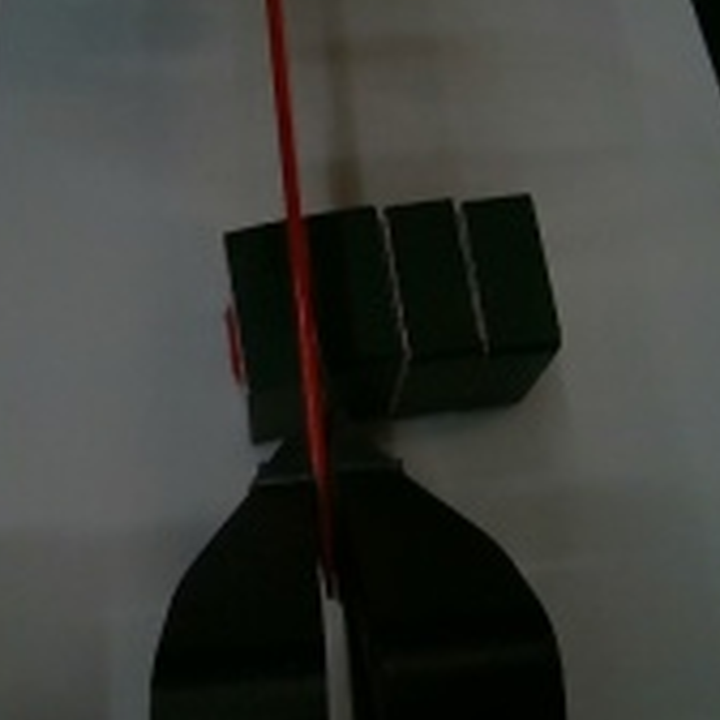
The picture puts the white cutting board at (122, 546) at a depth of 18.8 centimeters.
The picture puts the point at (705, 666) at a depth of 19.8 centimeters.
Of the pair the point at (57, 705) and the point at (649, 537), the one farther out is the point at (649, 537).
